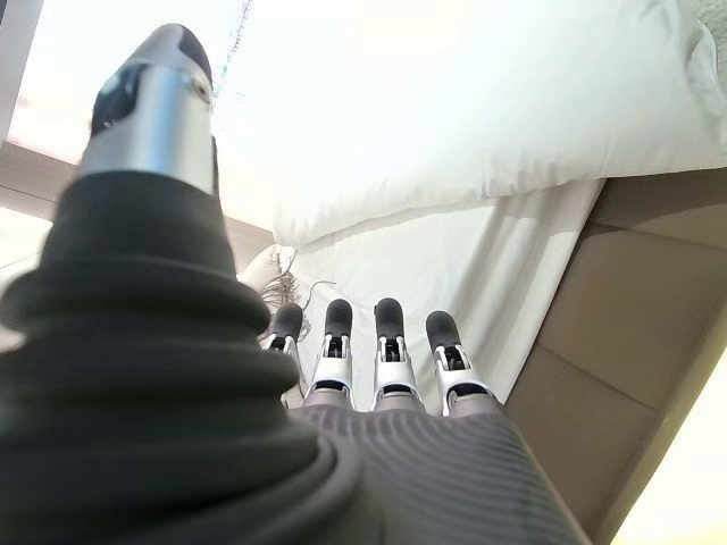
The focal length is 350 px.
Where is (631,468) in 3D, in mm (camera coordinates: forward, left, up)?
(417, -332, -247)

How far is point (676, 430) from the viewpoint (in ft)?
1.34

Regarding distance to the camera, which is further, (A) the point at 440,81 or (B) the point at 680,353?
(A) the point at 440,81

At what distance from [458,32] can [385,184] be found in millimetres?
260

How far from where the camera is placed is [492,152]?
1.599 ft

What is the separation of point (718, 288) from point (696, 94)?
0.697ft

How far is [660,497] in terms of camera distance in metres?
0.42

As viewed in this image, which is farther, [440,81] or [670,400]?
[440,81]

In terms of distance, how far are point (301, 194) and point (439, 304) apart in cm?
64.1

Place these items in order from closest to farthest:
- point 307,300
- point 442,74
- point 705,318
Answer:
point 705,318 < point 442,74 < point 307,300

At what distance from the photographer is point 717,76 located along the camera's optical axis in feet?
1.19

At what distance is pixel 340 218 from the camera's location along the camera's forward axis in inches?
33.59

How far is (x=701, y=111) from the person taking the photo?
36.8cm

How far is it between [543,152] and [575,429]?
0.36 m

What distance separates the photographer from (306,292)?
3.588ft

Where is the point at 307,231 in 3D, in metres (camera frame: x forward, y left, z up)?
(1.046, 0.096, 0.062)

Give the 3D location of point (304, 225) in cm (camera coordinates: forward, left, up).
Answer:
(103.6, 10.2, 7.8)

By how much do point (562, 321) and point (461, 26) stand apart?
481 mm

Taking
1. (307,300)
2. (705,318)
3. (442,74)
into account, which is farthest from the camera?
(307,300)

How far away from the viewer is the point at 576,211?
20.62 inches

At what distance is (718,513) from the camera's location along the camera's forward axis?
0.45 meters

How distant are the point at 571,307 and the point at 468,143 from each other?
10.89 inches
